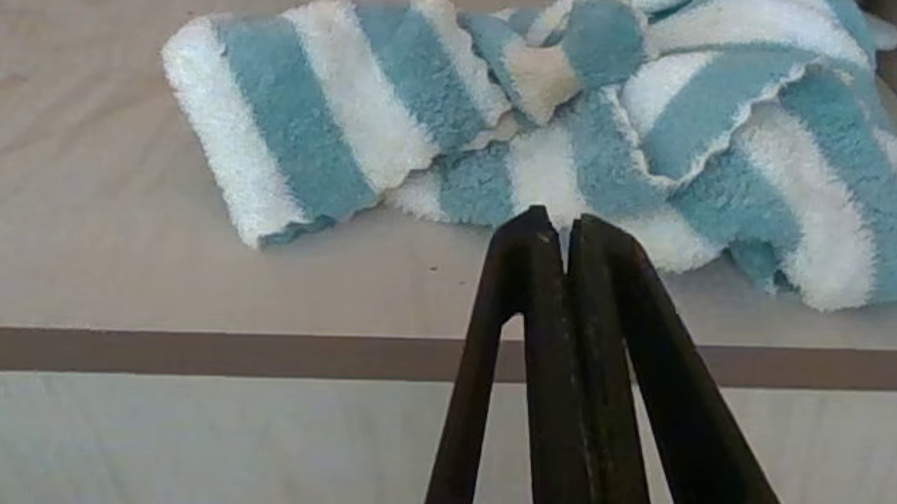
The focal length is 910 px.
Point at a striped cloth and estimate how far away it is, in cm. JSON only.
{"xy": [661, 106], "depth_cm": 35.0}
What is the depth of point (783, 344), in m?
0.34
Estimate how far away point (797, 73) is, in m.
0.33
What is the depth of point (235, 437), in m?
0.36
